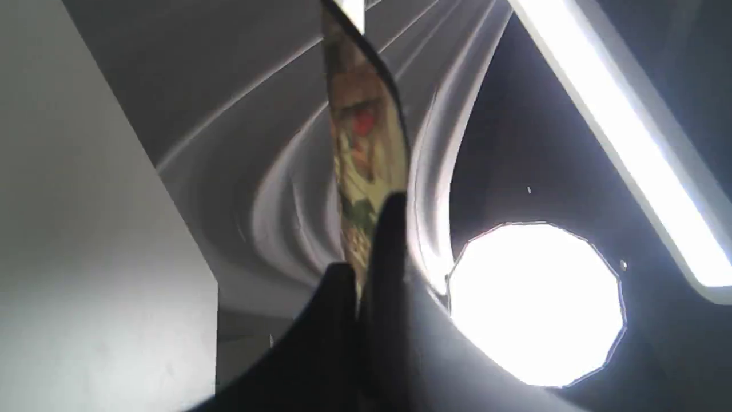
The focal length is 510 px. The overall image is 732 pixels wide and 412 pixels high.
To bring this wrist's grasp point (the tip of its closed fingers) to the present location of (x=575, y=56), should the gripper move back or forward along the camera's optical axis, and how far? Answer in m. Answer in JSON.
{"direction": "forward", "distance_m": 0.102}

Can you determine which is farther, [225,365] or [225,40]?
[225,365]

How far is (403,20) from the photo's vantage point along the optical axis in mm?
1514

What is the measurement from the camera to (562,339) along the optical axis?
8.808 ft

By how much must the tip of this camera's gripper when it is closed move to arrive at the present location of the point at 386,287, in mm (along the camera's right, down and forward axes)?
(3, -8, -23)

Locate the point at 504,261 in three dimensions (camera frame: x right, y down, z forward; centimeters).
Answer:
(79.7, 47.2, 284.8)

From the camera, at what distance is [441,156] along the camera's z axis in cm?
207.2

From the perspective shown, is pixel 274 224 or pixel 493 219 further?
pixel 493 219

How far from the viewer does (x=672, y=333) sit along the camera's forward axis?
368.6 cm

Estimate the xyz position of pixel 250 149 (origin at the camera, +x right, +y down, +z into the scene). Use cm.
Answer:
(-37.3, -9.1, 175.7)

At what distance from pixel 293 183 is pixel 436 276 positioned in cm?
124.3

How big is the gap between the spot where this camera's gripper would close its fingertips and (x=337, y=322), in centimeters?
3.5

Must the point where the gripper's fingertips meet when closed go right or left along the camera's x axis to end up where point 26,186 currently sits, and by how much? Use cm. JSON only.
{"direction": "left", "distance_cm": 26.9}

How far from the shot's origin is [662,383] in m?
3.963

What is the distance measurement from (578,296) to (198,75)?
223.5cm

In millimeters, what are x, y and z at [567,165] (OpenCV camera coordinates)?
(1633, -79, 4085)

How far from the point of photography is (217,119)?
162.0 cm

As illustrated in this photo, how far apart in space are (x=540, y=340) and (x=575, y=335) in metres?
0.172

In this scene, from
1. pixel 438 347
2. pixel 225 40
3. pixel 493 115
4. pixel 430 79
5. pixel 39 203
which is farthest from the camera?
pixel 493 115

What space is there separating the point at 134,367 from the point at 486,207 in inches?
170.21

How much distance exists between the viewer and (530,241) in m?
2.851

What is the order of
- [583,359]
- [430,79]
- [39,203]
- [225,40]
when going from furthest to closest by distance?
[583,359] → [430,79] → [225,40] → [39,203]

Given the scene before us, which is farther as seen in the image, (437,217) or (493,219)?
(493,219)

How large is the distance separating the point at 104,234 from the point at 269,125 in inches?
46.20

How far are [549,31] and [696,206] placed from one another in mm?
94

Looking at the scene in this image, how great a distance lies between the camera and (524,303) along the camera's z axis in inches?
108.80

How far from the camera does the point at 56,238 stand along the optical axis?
0.451 meters
